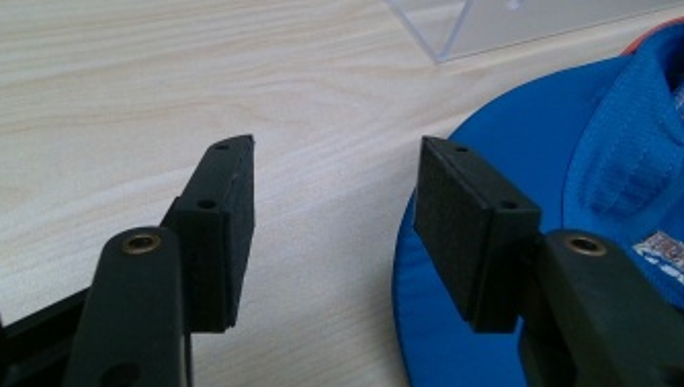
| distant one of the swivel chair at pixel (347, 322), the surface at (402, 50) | Not in view. |
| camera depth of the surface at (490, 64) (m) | 0.224 |
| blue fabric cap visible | Yes. |
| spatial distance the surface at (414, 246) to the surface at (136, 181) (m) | 0.100 |
